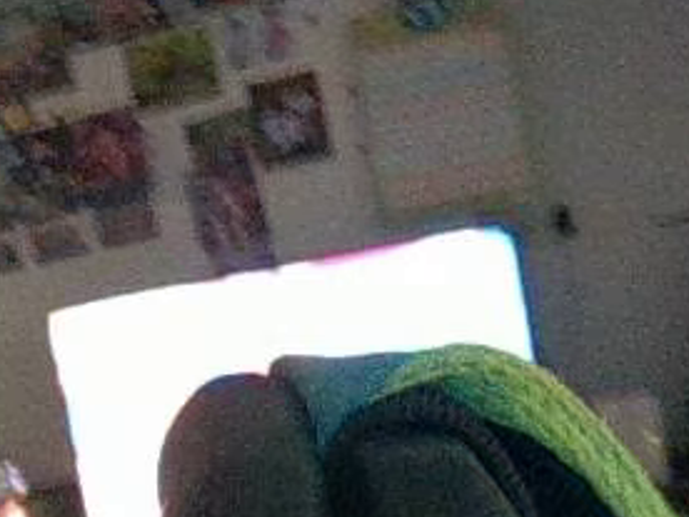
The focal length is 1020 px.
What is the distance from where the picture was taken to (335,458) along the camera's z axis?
0.264 ft

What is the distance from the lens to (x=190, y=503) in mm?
73

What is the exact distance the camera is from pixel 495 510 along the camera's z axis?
73 mm

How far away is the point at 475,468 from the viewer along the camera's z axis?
0.255 feet

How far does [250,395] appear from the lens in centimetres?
8.8

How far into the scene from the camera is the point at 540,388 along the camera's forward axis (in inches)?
3.53
